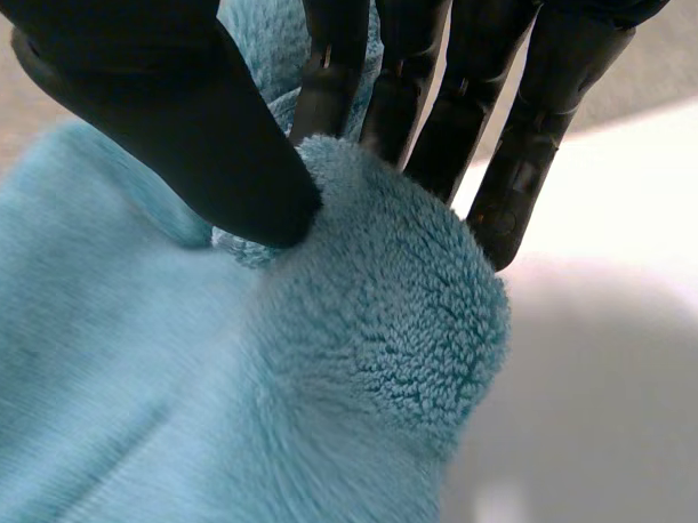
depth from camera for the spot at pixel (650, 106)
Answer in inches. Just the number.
18.7
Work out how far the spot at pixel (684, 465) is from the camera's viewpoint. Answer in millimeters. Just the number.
257
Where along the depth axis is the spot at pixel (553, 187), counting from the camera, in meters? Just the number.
0.401
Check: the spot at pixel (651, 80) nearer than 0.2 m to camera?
no
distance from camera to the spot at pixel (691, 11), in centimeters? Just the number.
43.9
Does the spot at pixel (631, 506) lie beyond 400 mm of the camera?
no
